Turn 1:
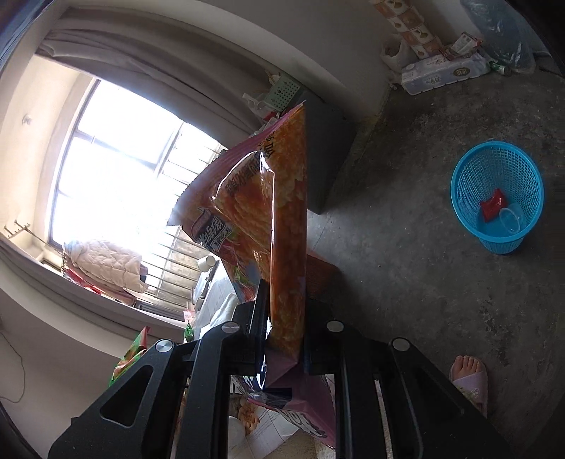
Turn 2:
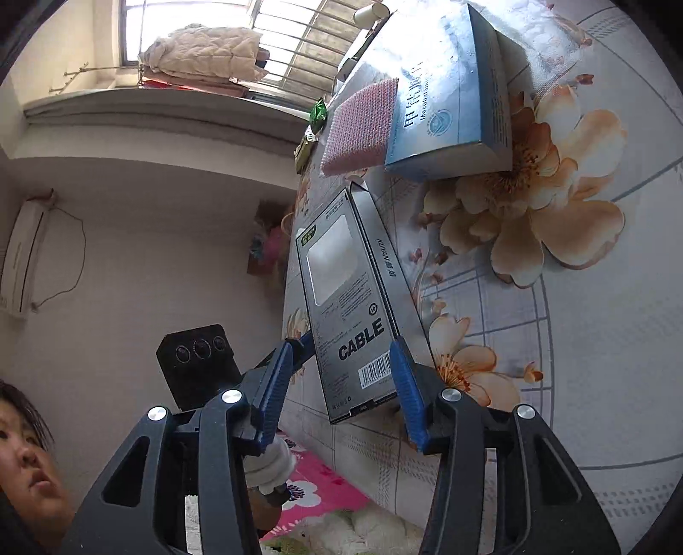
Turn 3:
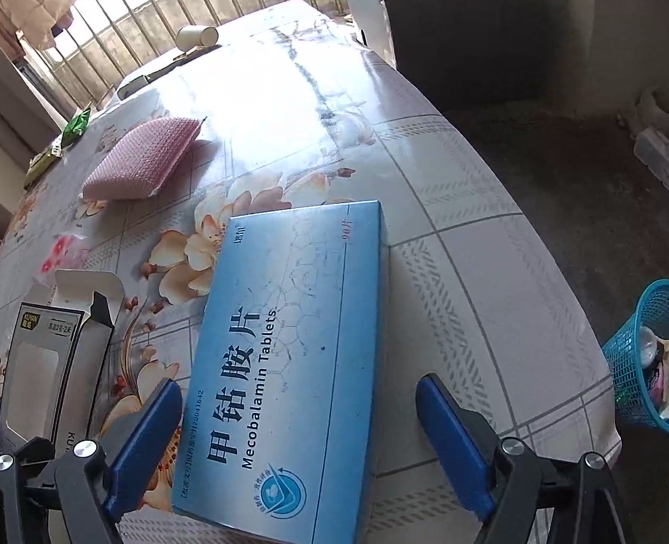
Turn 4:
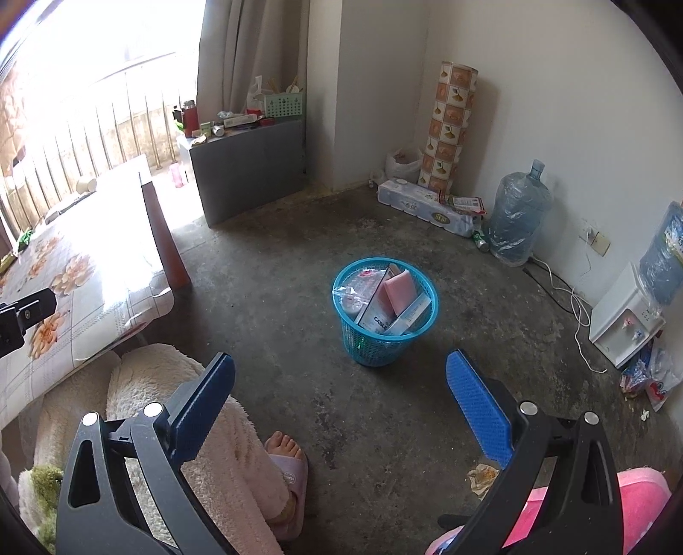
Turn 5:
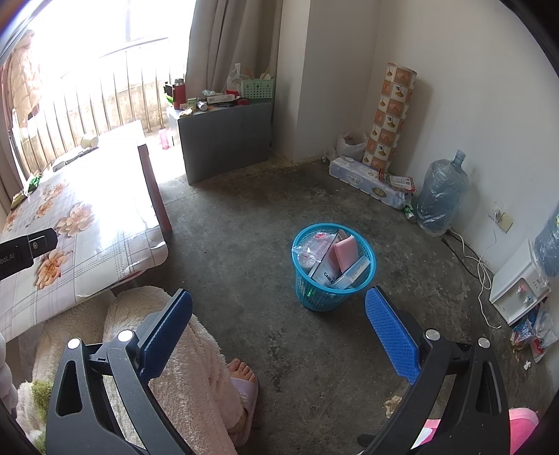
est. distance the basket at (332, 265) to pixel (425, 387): 22.2 in
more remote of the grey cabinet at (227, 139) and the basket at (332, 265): The grey cabinet
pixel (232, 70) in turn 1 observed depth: 39.5 in
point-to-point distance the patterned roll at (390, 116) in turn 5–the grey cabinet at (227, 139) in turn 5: 37.1 in
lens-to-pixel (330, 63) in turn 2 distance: 63.9 in
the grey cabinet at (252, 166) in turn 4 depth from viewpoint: 42.3 in
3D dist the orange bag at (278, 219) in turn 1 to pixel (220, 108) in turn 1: 51.5 in
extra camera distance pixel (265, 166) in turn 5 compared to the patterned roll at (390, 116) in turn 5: 13.6 in
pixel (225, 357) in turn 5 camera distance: 22.0 in
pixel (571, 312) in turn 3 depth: 4.8 in
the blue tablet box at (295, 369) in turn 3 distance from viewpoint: 3.9 in
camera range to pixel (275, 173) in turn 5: 50.0 in
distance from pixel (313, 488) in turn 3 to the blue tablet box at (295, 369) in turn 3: 1.5 in
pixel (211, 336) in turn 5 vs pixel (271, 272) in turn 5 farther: Pixel (271, 272) in turn 5
